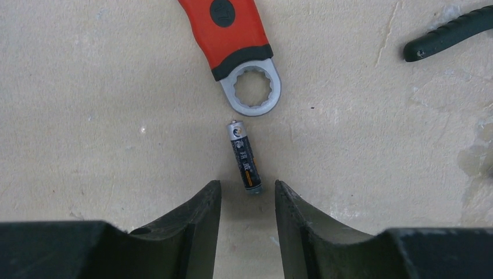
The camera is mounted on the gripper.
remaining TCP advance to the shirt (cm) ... not visible
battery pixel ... (245, 156)
